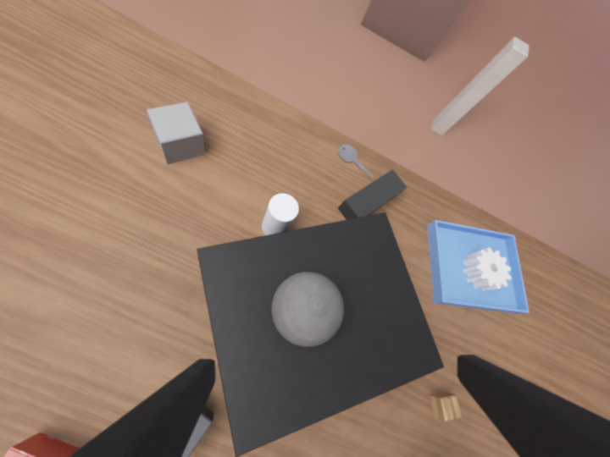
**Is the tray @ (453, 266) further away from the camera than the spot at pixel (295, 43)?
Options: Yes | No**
No

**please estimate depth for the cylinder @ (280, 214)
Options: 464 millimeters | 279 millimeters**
279 millimeters

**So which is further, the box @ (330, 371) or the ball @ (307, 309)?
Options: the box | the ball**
the box

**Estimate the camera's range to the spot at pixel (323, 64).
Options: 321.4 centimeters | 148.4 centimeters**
148.4 centimeters

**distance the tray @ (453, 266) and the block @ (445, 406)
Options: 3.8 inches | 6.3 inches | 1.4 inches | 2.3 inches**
6.3 inches

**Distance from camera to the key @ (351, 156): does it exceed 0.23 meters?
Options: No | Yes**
Yes

